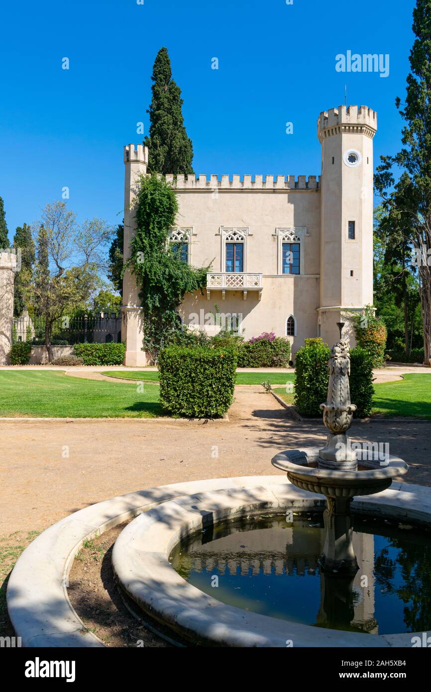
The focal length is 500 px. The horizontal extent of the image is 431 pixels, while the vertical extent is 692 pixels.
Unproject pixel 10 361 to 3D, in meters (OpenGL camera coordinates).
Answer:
(-12.19, -0.90, -29.67)

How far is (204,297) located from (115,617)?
27.4 metres

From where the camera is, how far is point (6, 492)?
20.8ft

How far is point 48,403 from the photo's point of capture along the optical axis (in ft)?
45.1

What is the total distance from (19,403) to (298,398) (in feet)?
25.0

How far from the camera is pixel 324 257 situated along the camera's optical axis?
1133 inches

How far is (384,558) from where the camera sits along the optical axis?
4.89 meters

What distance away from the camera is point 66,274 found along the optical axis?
3091cm

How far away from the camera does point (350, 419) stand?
15.1ft

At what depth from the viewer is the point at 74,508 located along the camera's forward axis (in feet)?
19.0

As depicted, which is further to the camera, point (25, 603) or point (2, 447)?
point (2, 447)

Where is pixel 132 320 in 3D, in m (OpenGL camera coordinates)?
(-4.90, 1.52, -29.55)

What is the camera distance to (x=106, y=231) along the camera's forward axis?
34.7 m

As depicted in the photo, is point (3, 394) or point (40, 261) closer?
point (3, 394)

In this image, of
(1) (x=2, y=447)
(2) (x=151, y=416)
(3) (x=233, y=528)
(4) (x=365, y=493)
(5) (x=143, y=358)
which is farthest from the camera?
(5) (x=143, y=358)

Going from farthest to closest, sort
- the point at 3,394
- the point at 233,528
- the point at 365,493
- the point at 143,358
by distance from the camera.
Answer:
the point at 143,358 > the point at 3,394 > the point at 233,528 > the point at 365,493

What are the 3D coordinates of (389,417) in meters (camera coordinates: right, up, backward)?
(4.33, -1.79, -12.44)

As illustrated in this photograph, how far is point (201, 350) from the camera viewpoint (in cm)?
1216

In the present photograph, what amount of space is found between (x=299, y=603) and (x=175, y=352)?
8.26 m

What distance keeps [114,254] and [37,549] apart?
113 feet

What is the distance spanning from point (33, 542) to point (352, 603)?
2.79m

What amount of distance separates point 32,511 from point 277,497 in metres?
2.85

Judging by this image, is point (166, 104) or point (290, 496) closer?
point (290, 496)
